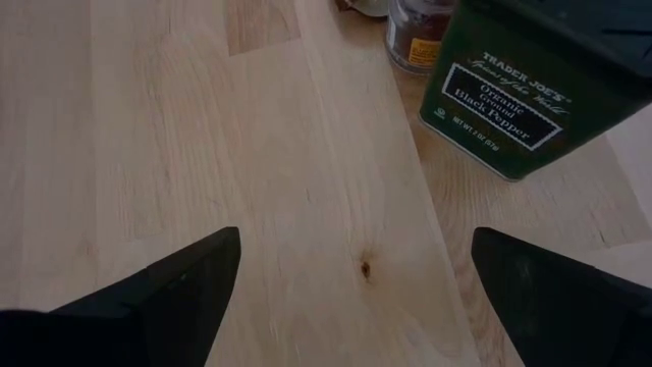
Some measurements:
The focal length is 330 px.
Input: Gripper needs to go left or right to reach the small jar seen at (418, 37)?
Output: right
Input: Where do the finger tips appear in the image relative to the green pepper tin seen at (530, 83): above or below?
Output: below
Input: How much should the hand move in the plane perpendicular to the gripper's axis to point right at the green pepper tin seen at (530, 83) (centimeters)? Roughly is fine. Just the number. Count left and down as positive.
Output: -5, -5
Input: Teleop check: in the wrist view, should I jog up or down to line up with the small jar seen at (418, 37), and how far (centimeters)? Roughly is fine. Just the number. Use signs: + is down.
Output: -7
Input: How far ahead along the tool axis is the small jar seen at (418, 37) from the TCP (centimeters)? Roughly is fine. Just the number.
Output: 6
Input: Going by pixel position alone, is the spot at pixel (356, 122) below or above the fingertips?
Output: above
